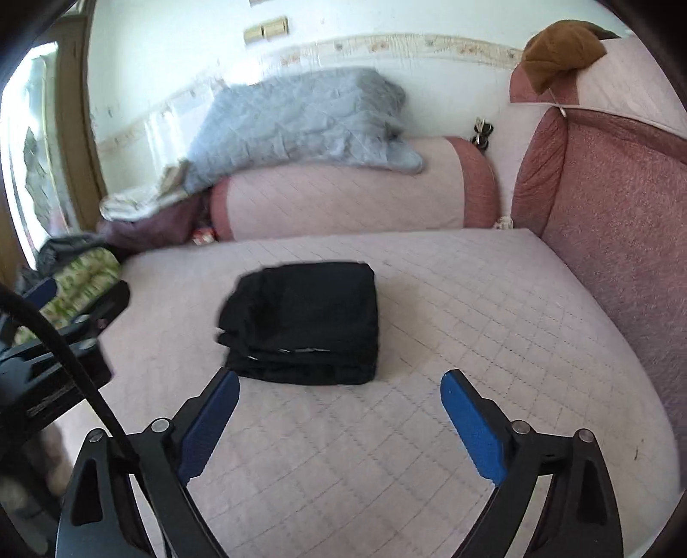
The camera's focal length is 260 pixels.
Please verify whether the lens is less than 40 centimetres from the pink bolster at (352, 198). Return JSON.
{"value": false}
